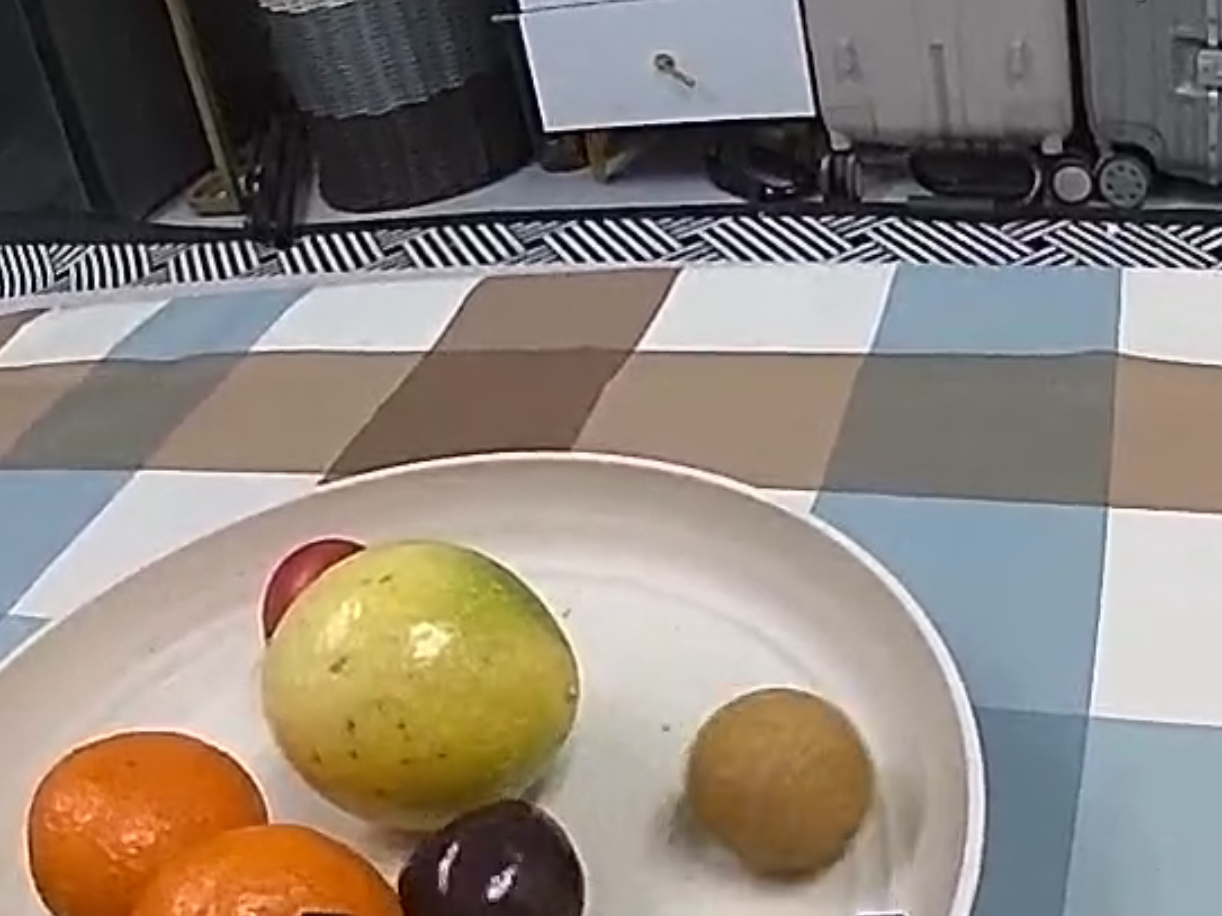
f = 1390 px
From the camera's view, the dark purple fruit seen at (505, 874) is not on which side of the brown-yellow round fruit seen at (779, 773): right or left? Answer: right
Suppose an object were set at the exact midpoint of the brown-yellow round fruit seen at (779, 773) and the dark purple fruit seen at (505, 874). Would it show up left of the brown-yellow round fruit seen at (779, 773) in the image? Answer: yes
